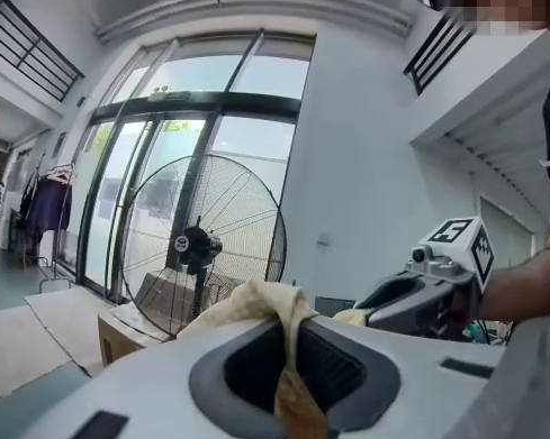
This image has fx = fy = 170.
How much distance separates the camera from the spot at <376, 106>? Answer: 1.44 m.
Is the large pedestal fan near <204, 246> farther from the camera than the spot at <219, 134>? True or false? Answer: False.
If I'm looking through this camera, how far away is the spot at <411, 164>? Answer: 1.35 m.
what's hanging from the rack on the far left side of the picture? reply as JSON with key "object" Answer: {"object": "clothes"}
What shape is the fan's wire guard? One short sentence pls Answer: The fan's guard is round.
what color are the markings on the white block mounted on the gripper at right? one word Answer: Black
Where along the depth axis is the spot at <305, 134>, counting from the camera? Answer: 1.38 m.
